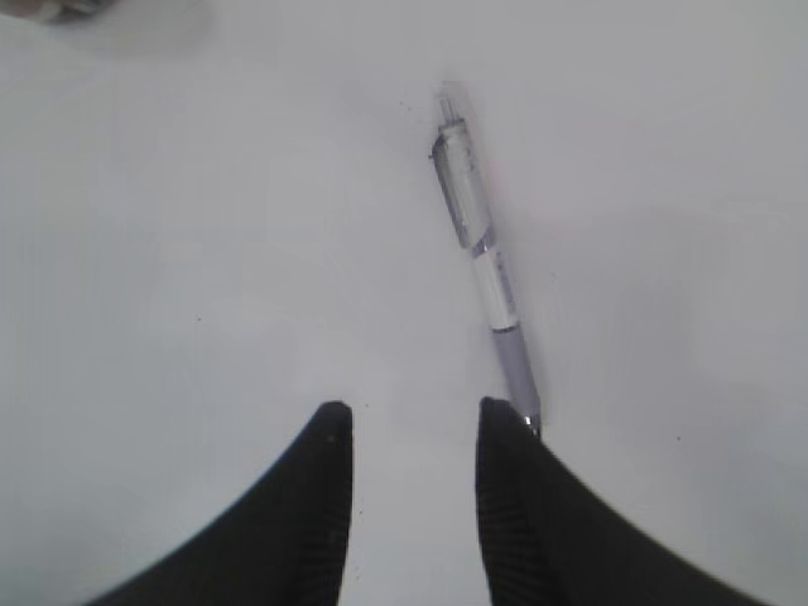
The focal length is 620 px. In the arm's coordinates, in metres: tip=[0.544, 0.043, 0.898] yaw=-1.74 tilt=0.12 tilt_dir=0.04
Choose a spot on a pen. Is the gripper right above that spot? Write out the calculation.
Pen: at (486, 259)
Spot straight below the gripper: (419, 276)
Gap right in the image ~ 0.026 m
Gap up in the image ~ 0.009 m
Image right, in the arm's axes = (cos(yaw), sin(yaw)) = (cos(-1.74), sin(-1.74)) = (-0.168, -0.986)
Image up, in the arm's axes = (-sin(yaw), cos(yaw)) = (0.986, -0.168)
Move = gap right * image right + gap up * image up = 0.026 * (-0.168, -0.986) + 0.009 * (0.986, -0.168) = (0.005, -0.027) m
Goal = tip + move = (0.544, 0.043) + (0.005, -0.027) = (0.549, 0.016) m
Length of the move = sqrt(0.005**2 + (-0.027)**2) = 0.027 m
Lined up (within 0.02 m)? 0.027 >= 0.02, so no
